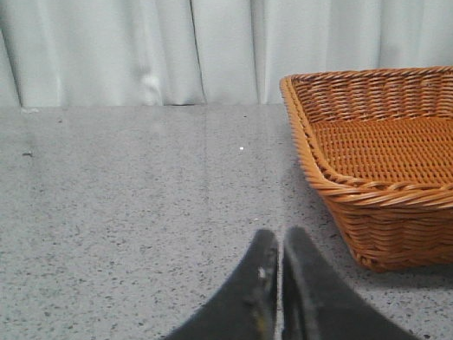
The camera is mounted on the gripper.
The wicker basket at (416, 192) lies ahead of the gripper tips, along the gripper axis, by ten centimetres.
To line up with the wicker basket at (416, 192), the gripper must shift right.
